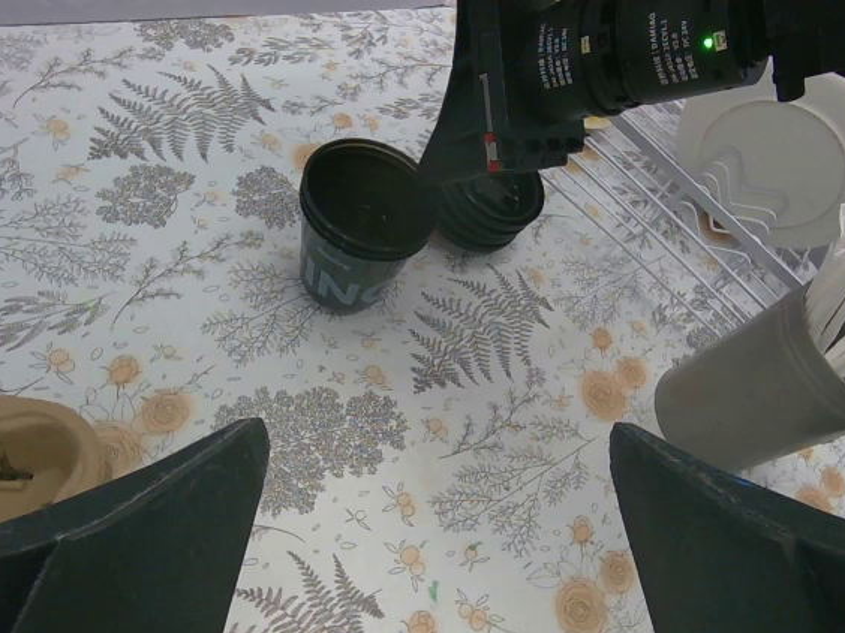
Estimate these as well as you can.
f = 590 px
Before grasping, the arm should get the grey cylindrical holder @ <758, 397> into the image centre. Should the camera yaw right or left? Right.
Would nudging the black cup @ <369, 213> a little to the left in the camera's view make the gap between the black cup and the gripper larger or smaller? Larger.
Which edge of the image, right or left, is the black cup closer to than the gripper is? Left.
